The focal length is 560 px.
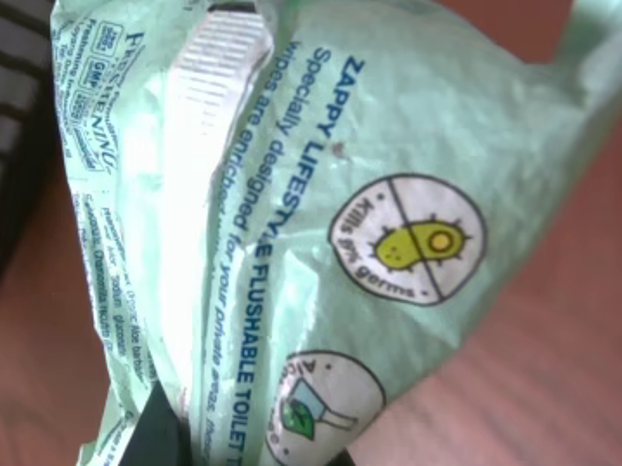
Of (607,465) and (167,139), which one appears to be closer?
(167,139)

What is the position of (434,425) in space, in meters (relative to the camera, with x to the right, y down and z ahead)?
(0.054, 0.086, 0.267)

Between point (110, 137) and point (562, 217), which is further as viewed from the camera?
point (562, 217)

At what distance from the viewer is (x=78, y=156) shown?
0.082m

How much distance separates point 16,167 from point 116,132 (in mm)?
411

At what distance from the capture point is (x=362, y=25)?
0.066 m

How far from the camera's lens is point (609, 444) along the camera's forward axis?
9.23 inches

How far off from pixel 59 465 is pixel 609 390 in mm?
362

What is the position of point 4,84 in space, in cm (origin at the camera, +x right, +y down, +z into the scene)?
(-22.3, -10.9, 37.6)

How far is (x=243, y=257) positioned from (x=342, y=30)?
28 millimetres

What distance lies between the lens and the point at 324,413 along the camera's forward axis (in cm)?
6.4

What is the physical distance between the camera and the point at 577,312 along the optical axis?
24.4 cm

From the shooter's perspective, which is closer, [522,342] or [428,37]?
[428,37]

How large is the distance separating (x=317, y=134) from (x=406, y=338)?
0.080 ft

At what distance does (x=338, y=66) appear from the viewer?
62 millimetres

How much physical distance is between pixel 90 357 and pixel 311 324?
38.1 centimetres

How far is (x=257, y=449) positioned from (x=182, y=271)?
0.022m

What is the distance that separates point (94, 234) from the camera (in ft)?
0.277

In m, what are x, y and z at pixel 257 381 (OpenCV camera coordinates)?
(-0.006, 0.017, 0.064)

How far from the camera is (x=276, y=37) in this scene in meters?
0.065

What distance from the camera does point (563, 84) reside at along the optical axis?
6.8 centimetres
